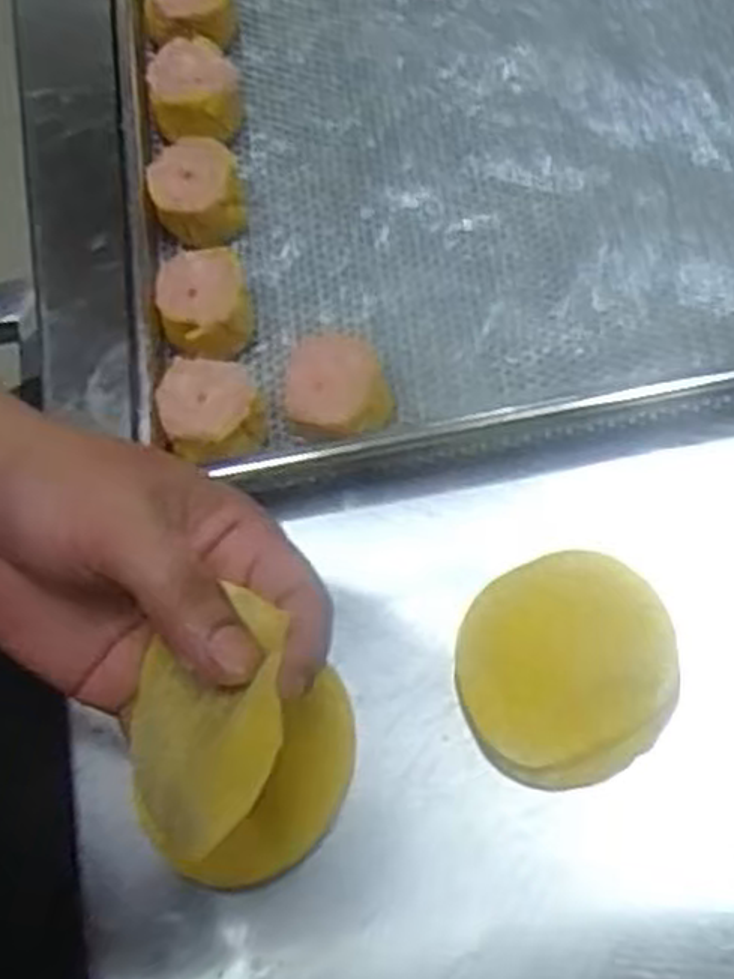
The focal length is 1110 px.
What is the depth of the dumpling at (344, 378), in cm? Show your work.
Opposite edges: (281, 394), (392, 394)
Actual span ≈ 4.3 cm
Span in pixels = 392 − 281 = 111 px
Depth = focal length × actual span / span in pixels = 1110 × 4.3 / 111 = 43.0 cm
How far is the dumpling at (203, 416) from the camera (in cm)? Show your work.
Opposite edges: (154, 412), (265, 412)
Actual span ≈ 4.3 cm
Span in pixels = 265 − 154 = 111 px
Depth = focal length × actual span / span in pixels = 1110 × 4.3 / 111 = 43.0 cm
